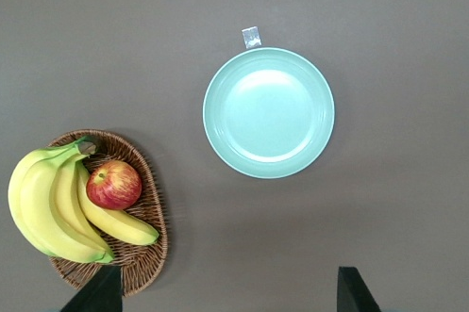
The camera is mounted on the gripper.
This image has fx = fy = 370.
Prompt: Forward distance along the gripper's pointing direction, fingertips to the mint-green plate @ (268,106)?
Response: About 16.2 in

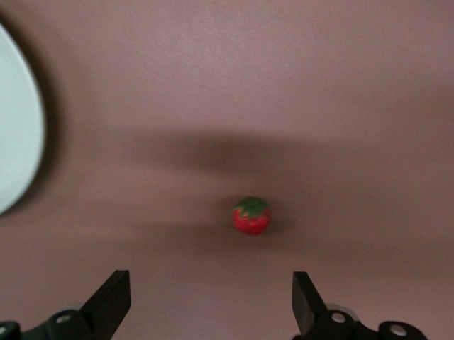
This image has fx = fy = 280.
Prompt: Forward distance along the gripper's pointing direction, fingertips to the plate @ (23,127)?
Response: About 2.5 in

